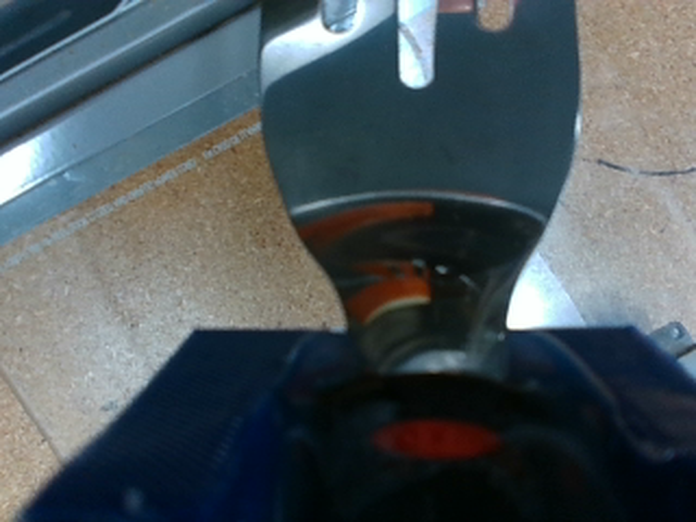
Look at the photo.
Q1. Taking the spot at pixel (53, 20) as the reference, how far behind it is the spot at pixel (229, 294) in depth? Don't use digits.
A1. Nine centimetres.

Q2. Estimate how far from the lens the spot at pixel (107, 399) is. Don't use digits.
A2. Twenty-six centimetres.

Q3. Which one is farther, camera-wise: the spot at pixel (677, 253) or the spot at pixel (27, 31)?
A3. The spot at pixel (677, 253).

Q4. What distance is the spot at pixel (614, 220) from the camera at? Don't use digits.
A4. Twenty-seven centimetres.

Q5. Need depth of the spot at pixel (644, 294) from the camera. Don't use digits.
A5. Twenty-seven centimetres.

